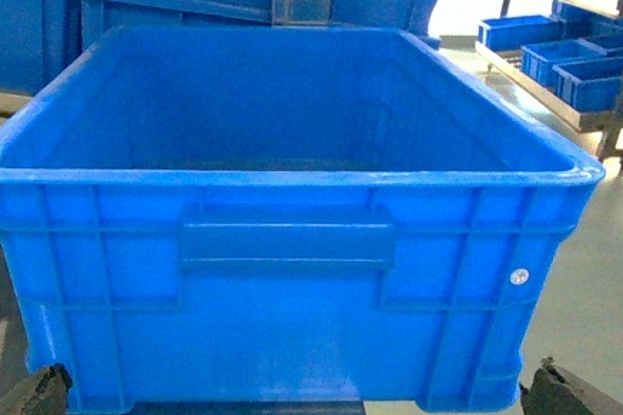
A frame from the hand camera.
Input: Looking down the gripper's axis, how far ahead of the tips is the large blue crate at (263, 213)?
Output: 7.3 inches
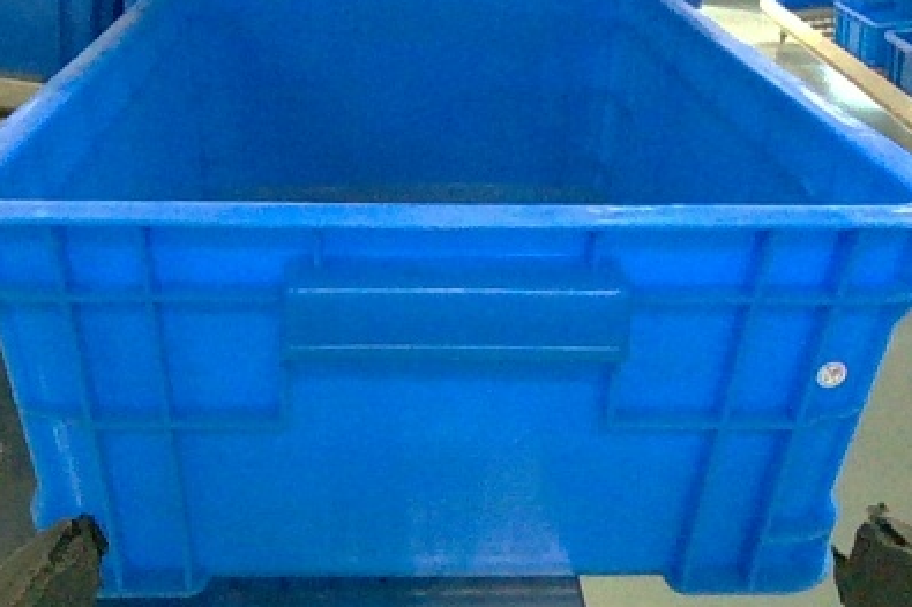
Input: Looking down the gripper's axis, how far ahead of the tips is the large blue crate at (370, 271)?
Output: 7.2 inches
